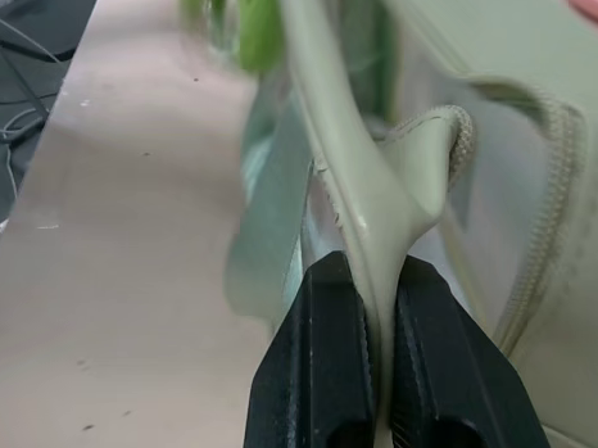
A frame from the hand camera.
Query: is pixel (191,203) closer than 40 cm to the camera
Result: yep
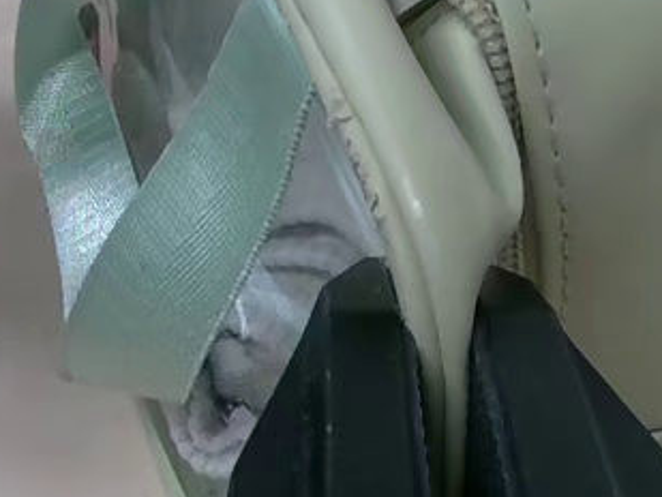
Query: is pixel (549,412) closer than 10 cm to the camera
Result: yep
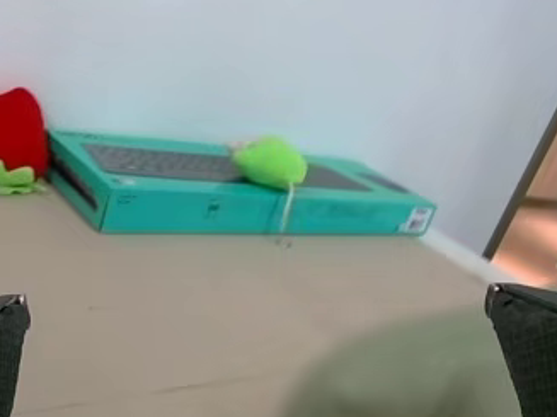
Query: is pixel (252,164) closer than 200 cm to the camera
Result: yep
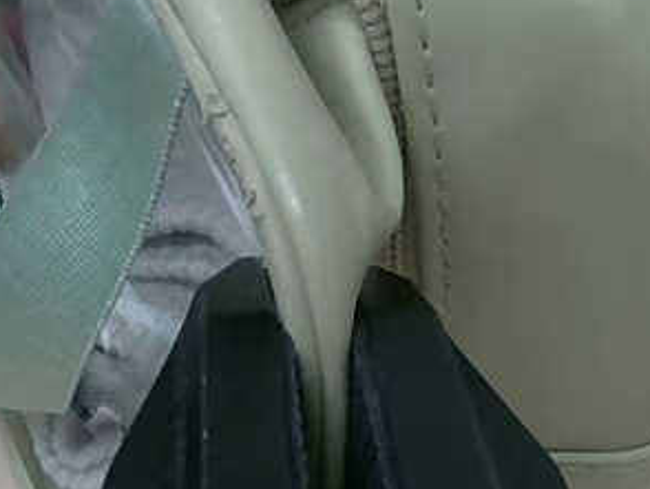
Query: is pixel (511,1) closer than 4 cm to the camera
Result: nope
